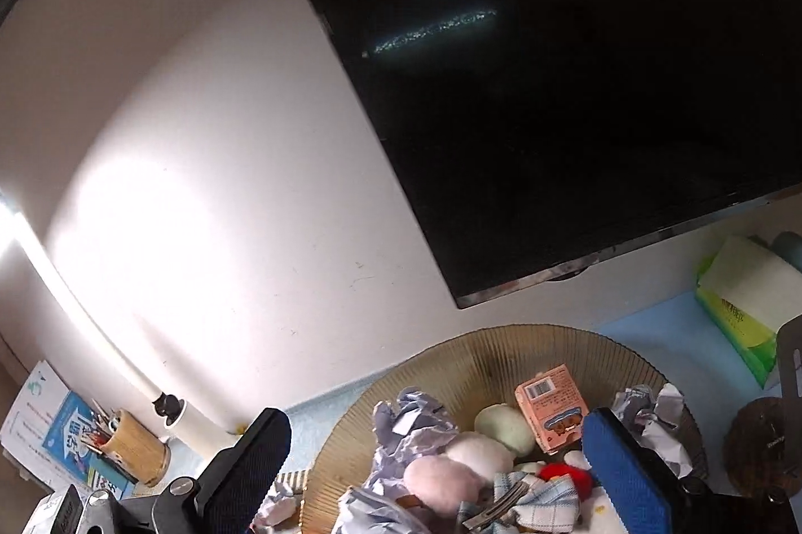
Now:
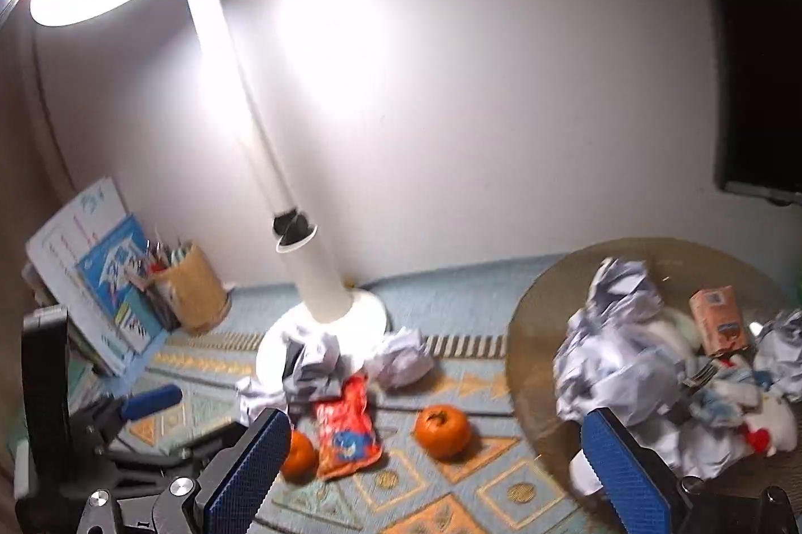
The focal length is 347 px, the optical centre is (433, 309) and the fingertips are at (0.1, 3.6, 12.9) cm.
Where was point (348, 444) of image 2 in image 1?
out of view
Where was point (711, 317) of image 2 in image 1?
[535, 413]
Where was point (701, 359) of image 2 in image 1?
[516, 472]
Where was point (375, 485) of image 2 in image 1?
out of view
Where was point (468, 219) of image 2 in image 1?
[297, 362]
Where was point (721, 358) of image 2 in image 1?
[550, 460]
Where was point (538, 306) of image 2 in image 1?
[348, 442]
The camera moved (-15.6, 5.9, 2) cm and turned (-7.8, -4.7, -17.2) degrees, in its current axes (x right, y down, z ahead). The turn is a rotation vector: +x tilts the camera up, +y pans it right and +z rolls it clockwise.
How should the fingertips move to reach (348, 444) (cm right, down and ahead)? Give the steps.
Match in image 1: out of view, so can't triangulate
Depth ≈ 25.1 cm
Right of the camera ≈ -6.7 cm
Down from the camera ≈ 10.6 cm
Offset = (right, down, depth) - fingertips = (-6.7, 10.6, 25.1) - (0.1, 3.6, 12.9) = (-6.8, 7.0, 12.2) cm
Would the fingertips close on that exact spot? no
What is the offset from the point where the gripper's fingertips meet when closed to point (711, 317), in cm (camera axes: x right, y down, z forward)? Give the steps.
Match in image 1: (535, 413)
Lens distortion: too large to triangulate
Depth ≈ 21.7 cm
Right of the camera ≈ 22.8 cm
Down from the camera ≈ 0.6 cm
Offset = (right, down, depth) - fingertips = (22.8, 0.6, 21.7) - (0.1, 3.6, 12.9) = (22.7, -3.0, 8.8) cm
Would the fingertips close on that exact spot? no
